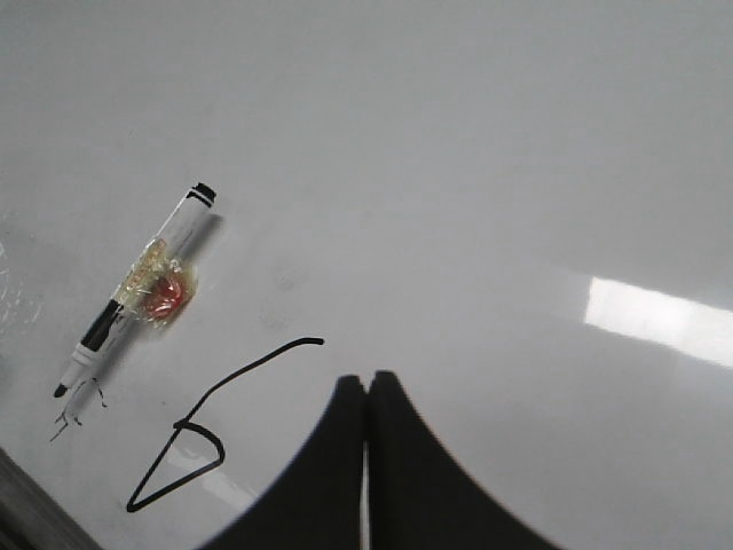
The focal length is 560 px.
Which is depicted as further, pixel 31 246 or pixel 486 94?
pixel 31 246

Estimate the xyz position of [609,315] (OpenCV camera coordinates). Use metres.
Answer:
(0.100, 0.022, 0.236)

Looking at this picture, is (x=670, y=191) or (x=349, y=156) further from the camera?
(x=349, y=156)

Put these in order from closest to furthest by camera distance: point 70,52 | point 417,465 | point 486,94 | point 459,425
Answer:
point 417,465, point 459,425, point 486,94, point 70,52

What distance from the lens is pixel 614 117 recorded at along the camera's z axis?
0.276 m

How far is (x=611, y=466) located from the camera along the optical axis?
21.3cm

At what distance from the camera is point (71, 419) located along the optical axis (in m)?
0.316

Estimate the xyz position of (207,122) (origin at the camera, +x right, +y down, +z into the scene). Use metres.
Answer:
(-0.113, -0.098, 0.392)

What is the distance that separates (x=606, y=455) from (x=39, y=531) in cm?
27.3

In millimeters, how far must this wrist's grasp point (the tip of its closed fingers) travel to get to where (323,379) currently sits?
159

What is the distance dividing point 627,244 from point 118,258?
0.299m

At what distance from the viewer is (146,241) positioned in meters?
0.362

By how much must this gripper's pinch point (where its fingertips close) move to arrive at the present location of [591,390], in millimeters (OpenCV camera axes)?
(88, 19, 109)

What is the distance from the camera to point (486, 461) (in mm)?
232

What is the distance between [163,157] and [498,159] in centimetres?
23.6

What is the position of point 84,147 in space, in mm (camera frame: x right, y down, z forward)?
(-221, -89, 435)

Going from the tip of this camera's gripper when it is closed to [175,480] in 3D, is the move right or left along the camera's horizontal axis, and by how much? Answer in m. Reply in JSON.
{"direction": "left", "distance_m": 0.097}

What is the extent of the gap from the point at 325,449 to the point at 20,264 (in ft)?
1.312

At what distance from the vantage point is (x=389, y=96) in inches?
13.23

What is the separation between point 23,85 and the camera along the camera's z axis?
0.515m

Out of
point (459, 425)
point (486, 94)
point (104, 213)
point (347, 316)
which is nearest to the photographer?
point (459, 425)

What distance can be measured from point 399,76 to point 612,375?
0.693ft

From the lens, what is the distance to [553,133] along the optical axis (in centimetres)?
28.4

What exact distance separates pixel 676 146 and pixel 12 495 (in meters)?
0.377

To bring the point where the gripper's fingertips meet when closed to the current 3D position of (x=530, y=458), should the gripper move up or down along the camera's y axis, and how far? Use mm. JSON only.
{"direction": "down", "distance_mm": 46}

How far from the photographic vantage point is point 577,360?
0.233 m

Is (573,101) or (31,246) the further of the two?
(31,246)
